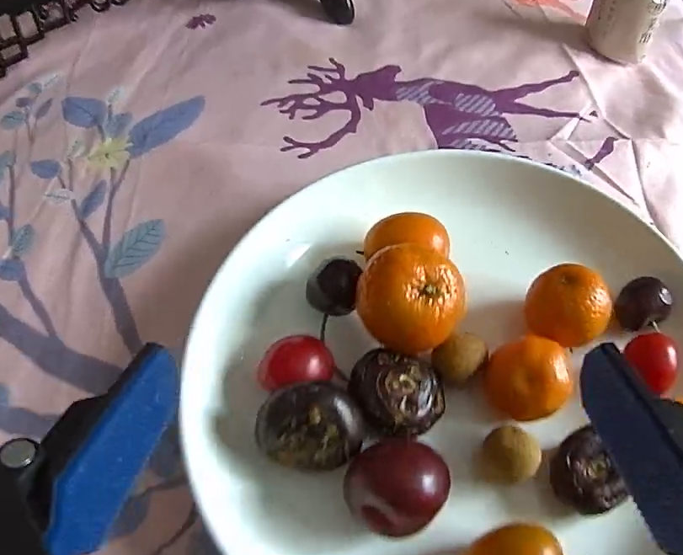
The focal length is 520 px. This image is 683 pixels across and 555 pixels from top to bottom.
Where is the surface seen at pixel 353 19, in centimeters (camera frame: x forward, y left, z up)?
(40.1, -0.8, 21.7)

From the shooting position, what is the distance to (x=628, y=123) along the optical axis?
325 millimetres

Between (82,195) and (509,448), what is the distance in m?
0.276

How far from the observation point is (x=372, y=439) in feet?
0.662

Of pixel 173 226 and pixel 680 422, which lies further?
pixel 173 226

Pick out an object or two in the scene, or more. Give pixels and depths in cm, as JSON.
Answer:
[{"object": "plum", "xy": [397, 488], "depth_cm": 17.1}, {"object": "drink can", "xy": [628, 6], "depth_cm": 33.4}, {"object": "white plate", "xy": [277, 518], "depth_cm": 19.0}]

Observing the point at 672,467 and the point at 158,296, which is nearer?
the point at 672,467

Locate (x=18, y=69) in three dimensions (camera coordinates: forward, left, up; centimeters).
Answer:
(36.5, 28.9, 16.9)

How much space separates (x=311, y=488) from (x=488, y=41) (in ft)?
1.184

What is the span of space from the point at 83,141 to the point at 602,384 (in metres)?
0.338

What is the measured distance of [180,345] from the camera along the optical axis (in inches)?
9.55

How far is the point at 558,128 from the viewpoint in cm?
32.3

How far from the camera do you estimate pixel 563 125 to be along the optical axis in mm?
325

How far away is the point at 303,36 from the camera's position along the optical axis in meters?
0.383

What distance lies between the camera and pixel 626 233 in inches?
9.73

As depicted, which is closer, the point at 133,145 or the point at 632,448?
the point at 632,448

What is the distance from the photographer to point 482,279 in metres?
0.258

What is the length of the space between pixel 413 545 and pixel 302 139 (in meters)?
0.237
